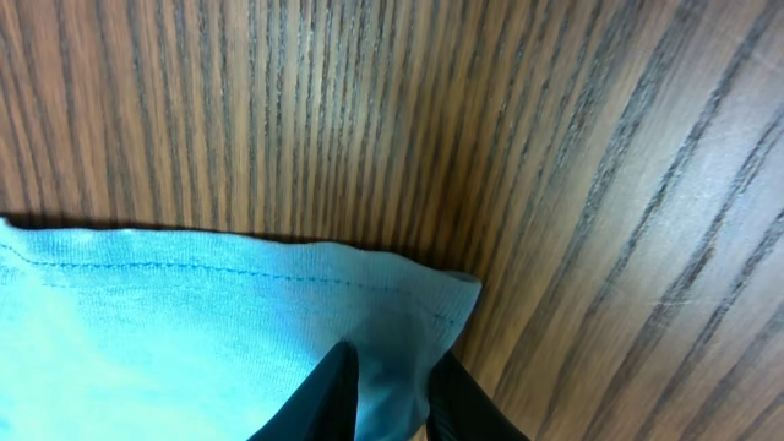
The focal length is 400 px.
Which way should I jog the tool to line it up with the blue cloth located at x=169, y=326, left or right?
Left
